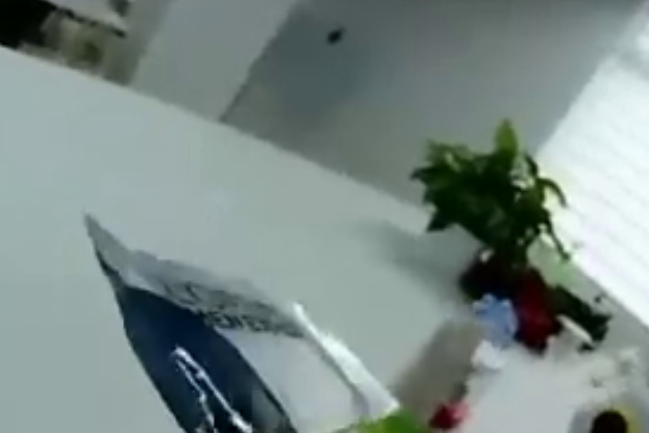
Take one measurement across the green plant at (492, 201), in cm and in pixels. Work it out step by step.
True size ≈ 29.1 cm
Endpoints: (477, 149), (513, 270)
Apparent size = √((513 − 477)² + (270 − 149)²) = 126 px
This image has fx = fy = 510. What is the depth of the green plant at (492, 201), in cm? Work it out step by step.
Depth = focal length × true size ÷ apparent size = 510 × 29.1 ÷ 126 = 117.8 cm
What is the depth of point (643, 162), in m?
2.248
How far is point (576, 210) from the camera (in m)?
2.396
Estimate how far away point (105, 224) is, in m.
0.463
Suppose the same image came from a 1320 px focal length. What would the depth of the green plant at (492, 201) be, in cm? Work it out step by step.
Depth = focal length × true size ÷ apparent size = 1320 × 29.1 ÷ 126 = 304.9 cm
